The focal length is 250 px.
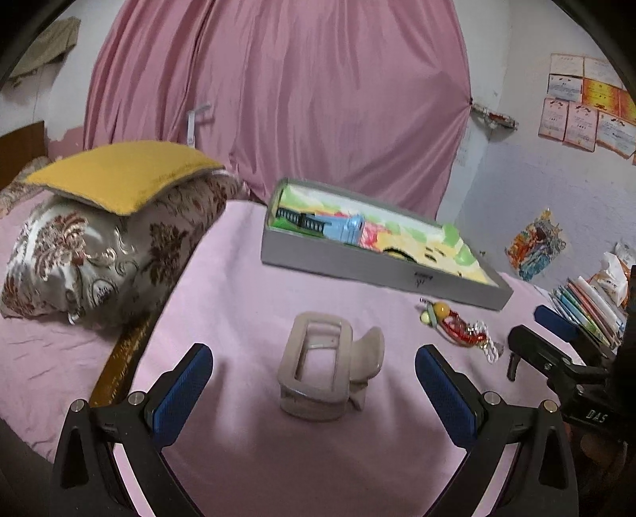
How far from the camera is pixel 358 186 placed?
135.1 centimetres

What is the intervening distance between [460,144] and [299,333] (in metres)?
1.658

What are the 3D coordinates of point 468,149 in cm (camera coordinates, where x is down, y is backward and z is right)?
(-83.1, -119.3, 100.2)

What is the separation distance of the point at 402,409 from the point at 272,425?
8.5 centimetres

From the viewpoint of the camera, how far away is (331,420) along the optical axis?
12.1 cm

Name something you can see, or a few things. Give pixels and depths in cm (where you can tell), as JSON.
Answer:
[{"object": "patterned pillow", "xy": [95, 255]}, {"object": "yellow cushion", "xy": [119, 175], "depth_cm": 33.2}]

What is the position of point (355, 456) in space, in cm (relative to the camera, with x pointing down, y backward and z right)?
(9.7, -10.5, 2.2)

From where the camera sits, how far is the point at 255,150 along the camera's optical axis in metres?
1.218

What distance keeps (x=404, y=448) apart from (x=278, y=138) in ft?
4.604

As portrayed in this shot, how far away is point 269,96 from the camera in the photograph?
103.8 cm

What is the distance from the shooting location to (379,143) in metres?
1.198

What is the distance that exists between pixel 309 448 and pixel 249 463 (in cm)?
3.2

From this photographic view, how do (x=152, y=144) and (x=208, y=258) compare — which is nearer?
(x=208, y=258)

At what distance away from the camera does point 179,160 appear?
52.6 cm

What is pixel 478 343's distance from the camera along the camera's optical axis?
0.206m

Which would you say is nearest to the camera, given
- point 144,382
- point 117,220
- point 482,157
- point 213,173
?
point 144,382

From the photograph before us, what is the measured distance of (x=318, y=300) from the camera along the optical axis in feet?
0.681

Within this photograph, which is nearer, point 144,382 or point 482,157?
point 144,382
